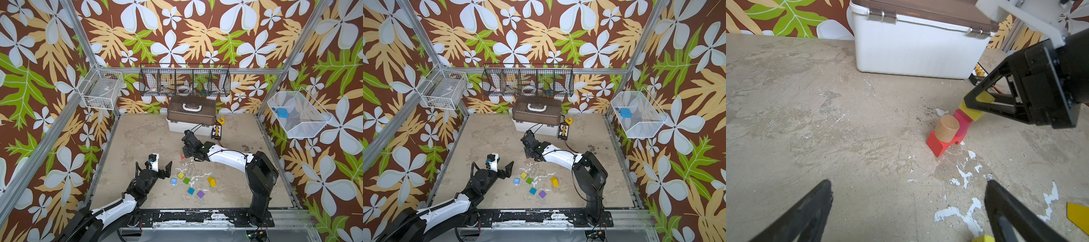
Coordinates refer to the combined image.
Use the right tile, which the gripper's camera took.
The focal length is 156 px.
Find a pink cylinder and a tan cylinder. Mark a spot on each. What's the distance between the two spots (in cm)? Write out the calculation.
Pink cylinder: pixel (964, 122), depth ≈ 23.4 cm
Tan cylinder: pixel (947, 127), depth ≈ 21.9 cm
Gap across the image ≈ 3.0 cm
Depth gap = 23.4 - 21.9 = 1.5 cm
Straight-line distance = √(gap across the image² + depth gap²) = √(3.0² + 1.5²) = 3.4 cm
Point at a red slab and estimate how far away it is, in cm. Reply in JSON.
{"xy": [937, 147], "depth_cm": 24.4}
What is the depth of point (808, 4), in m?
0.431
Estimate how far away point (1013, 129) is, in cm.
34.1
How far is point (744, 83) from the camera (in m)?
0.275
